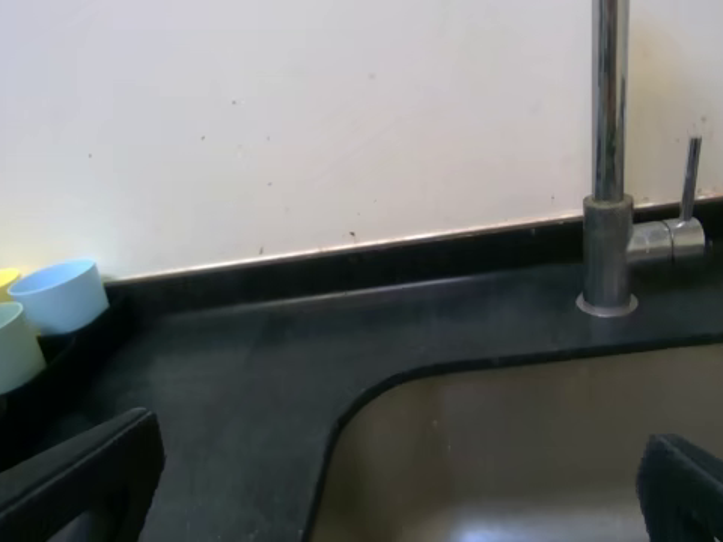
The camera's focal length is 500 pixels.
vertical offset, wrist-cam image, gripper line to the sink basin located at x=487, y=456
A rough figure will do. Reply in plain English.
In the tool frame, the sink basin's up/down displacement from the approach line is 242 millimetres down.
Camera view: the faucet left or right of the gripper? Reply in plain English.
The faucet lies to the gripper's right.
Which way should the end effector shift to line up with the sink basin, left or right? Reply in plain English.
With the gripper as reference, the sink basin sits to the right.
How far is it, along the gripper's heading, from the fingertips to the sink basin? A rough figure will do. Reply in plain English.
Ignoring sideways offset, the sink basin is ahead of the fingertips along the gripper's pointing direction by 213 millimetres.
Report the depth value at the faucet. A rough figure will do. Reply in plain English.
The camera sees the faucet at a depth of 368 millimetres.
